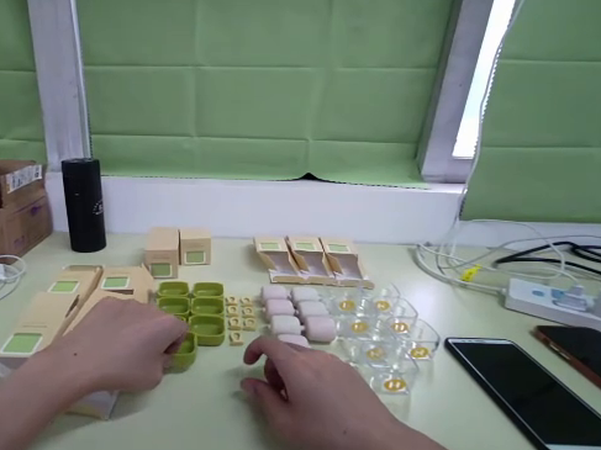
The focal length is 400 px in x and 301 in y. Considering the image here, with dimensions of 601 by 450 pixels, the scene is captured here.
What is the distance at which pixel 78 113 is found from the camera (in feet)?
2.255

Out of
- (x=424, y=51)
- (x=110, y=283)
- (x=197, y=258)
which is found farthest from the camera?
(x=424, y=51)

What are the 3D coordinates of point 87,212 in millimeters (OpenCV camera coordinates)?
(-374, -23, 640)

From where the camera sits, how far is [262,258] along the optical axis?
683 millimetres

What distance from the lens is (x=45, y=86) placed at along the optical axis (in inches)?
25.27

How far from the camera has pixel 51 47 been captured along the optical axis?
0.603 meters

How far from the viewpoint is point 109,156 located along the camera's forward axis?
78.5 cm

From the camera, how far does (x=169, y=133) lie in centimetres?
78.5

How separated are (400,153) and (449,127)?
10.7 cm

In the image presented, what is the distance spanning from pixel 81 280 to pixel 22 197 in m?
0.265

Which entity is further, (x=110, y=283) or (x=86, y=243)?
(x=86, y=243)

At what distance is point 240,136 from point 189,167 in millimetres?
140

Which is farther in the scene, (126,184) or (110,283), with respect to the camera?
(126,184)

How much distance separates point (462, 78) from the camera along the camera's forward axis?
78.9 centimetres

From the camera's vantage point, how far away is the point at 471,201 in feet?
2.778

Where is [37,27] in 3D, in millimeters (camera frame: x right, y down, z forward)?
(-476, -483, 581)

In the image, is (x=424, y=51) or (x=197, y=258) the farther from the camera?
(x=424, y=51)

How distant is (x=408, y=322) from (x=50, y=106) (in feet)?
2.547

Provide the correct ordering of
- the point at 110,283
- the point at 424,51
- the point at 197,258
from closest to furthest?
the point at 110,283
the point at 197,258
the point at 424,51

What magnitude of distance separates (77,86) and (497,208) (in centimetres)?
86.4

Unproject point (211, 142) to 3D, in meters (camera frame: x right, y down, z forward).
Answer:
(-0.186, -0.232, 0.811)

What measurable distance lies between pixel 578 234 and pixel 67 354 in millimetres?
959

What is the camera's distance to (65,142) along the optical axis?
0.706m
